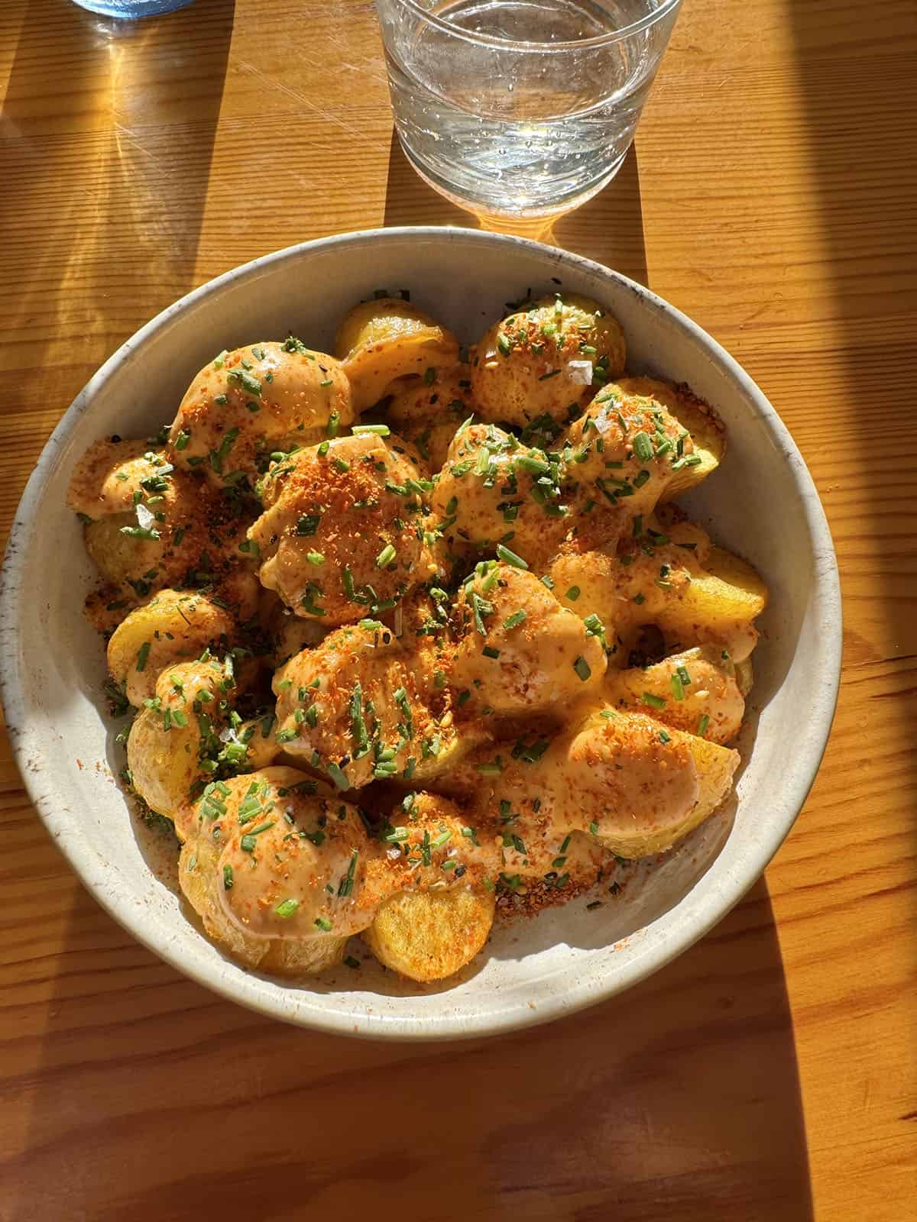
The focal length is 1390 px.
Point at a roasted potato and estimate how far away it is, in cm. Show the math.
Position in the image: (344, 531)
Edges: (307, 617), (380, 437)
Size in pixels = sqrt((380 - 307)**2 + (617 - 437)**2) = 194 px
Actual size ~ 4.2 cm
Distance from the camera = focal length * actual size / size in pixels = 1390 * 4.2 / 194 = 30.1 cm
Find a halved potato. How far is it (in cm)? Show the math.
Position in the image: (174, 738)
Edges: (156, 810), (195, 663)
Size in pixels = sqrt((195 - 156)**2 + (810 - 663)**2) = 152 px
Actual size ~ 3.3 cm
Distance from the camera = focal length * actual size / size in pixels = 1390 * 3.3 / 152 = 30.2 cm
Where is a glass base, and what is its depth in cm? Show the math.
Position in the image: (521, 214)
Edges: (421, 177), (607, 185)
Size in pixels = sqrt((607 - 421)**2 + (185 - 177)**2) = 186 px
Actual size ~ 5.5 cm
Distance from the camera = focal length * actual size / size in pixels = 1390 * 5.5 / 186 = 41.1 cm
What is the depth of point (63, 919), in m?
0.335
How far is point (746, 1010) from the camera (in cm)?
32.8
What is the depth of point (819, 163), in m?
0.423
